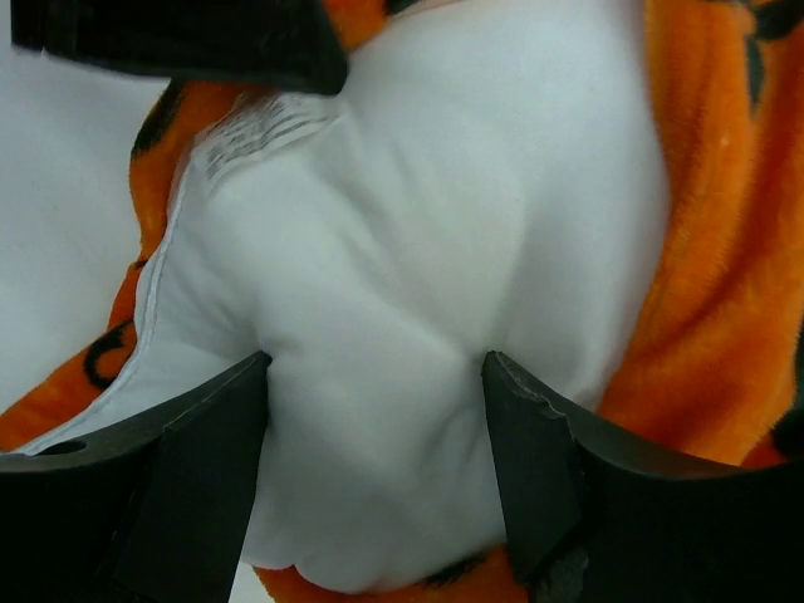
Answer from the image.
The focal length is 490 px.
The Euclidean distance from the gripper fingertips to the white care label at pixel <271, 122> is 78 mm.
